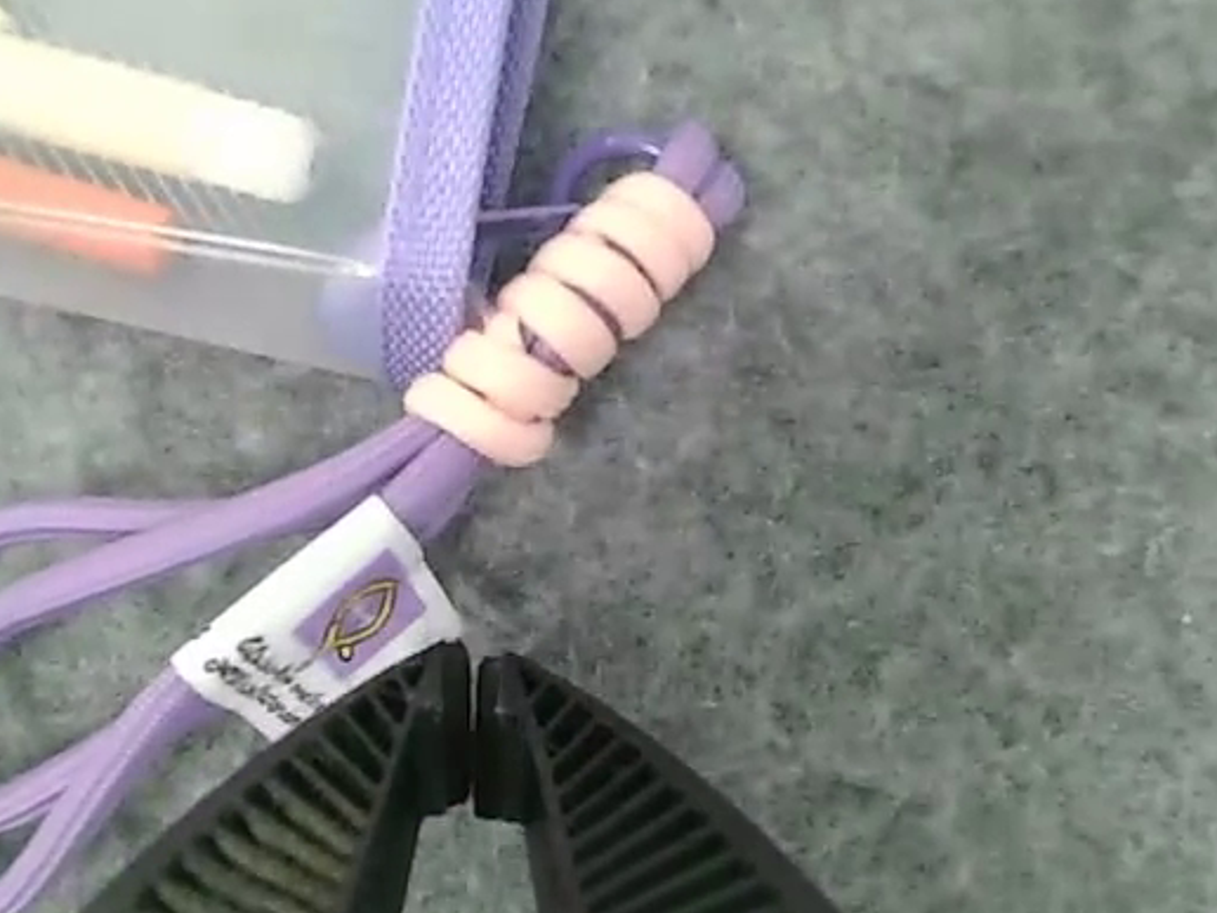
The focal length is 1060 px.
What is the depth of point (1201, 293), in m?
0.144
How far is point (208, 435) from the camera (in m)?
0.141
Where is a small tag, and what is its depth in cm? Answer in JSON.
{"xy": [354, 605], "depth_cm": 12.6}
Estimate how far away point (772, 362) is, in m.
0.143
